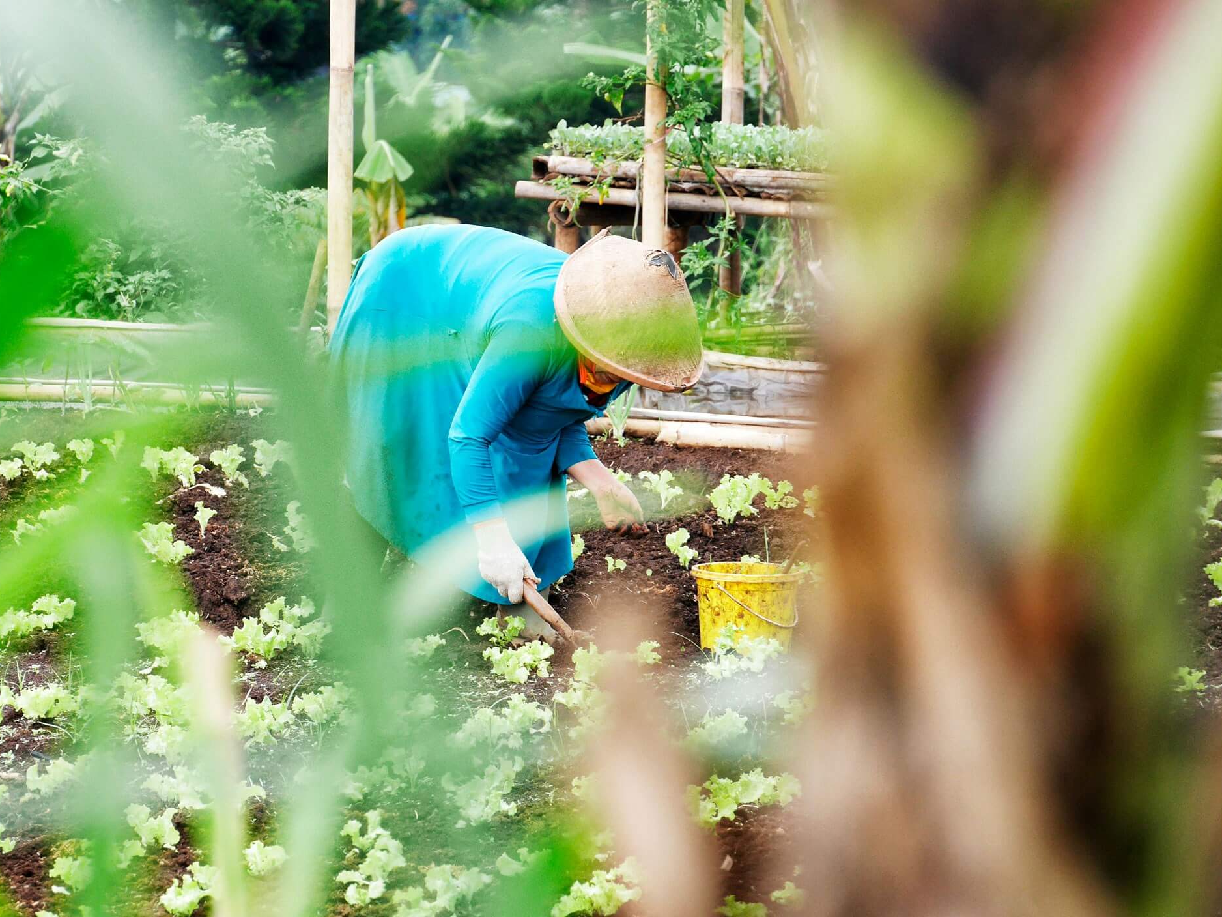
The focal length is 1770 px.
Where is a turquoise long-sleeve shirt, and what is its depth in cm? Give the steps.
Pixel: (462, 390)
Edges: (436, 227), (494, 601)
Apparent span = √((494 - 436)² + (601 - 227)²) = 378 px
Physical span ≈ 86.4 cm
Depth = focal length × physical span / apparent span = 1770 × 86.4 / 378 = 404.6 cm
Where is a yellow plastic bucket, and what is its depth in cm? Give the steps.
Pixel: (746, 599)
Edges: (699, 595), (798, 611)
Apparent span = √((798 - 699)² + (611 - 595)²) = 100 px
Physical span ≈ 24.2 cm
Depth = focal length × physical span / apparent span = 1770 × 24.2 / 100 = 428.3 cm
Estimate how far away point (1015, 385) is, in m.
1.52
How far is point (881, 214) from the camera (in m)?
1.52
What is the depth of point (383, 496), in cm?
435.3
